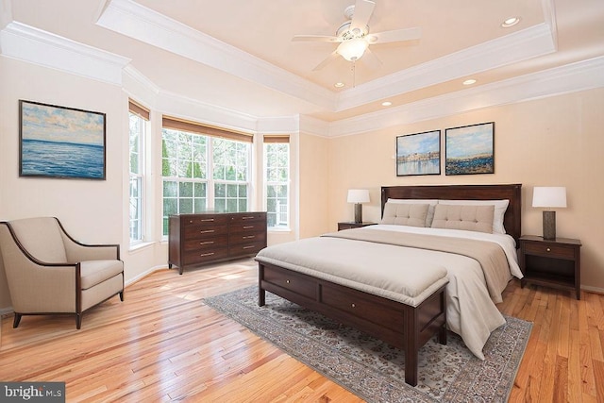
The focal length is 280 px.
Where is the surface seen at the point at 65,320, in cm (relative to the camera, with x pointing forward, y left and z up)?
(263, 222, -111)

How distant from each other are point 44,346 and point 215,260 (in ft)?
8.03

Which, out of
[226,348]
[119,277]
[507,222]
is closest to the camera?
[226,348]

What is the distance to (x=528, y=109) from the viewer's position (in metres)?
3.71

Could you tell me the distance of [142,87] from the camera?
3885mm

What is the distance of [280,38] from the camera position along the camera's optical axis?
3.23 m

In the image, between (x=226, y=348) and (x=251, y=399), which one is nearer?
(x=251, y=399)

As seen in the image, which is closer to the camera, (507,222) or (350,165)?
(507,222)

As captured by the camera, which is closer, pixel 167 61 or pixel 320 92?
pixel 167 61

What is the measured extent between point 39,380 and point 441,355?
2.70 metres

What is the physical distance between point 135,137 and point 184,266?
2011mm

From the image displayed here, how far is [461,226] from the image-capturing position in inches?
146

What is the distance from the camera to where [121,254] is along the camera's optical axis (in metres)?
3.49

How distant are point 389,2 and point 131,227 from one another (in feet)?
13.6

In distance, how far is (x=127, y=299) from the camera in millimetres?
3145

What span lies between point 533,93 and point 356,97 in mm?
2422

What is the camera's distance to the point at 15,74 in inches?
107

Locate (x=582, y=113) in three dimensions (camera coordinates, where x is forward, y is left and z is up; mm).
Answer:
(3365, -3362, 1051)

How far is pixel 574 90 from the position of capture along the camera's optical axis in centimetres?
342

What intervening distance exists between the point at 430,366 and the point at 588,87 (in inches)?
150

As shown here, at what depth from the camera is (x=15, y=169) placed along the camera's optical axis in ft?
8.99

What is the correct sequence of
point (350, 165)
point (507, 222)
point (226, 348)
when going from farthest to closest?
1. point (350, 165)
2. point (507, 222)
3. point (226, 348)

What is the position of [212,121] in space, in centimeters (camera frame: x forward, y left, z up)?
(497, 158, 142)
